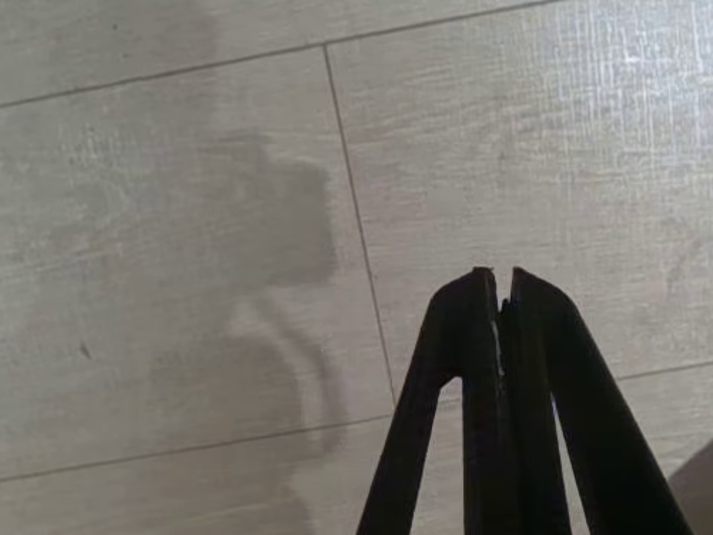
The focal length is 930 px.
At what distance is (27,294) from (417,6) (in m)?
0.253

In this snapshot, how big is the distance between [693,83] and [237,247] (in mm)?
245

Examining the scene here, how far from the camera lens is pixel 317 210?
0.486 metres

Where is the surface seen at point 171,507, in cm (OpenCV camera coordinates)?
(-10.4, 13.7, 53.0)

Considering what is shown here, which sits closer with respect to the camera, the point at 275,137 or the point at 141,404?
the point at 275,137

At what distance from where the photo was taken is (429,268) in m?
0.488

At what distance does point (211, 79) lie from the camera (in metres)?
0.475

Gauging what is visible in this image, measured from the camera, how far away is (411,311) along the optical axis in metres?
0.493

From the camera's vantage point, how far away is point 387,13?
1.516 ft

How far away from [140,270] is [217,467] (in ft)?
0.386

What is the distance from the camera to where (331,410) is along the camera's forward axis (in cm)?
50.9

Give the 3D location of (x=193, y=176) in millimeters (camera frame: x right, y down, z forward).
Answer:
(-82, -46, 487)

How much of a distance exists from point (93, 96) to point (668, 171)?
291 mm

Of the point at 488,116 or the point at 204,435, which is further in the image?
the point at 204,435

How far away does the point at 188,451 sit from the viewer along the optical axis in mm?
521

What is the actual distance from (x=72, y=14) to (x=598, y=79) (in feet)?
0.852

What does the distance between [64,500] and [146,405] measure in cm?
7.8

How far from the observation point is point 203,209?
0.490 meters

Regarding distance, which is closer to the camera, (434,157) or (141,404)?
(434,157)

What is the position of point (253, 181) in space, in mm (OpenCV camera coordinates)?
(-51, -43, 485)

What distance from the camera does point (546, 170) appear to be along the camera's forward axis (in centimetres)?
47.2
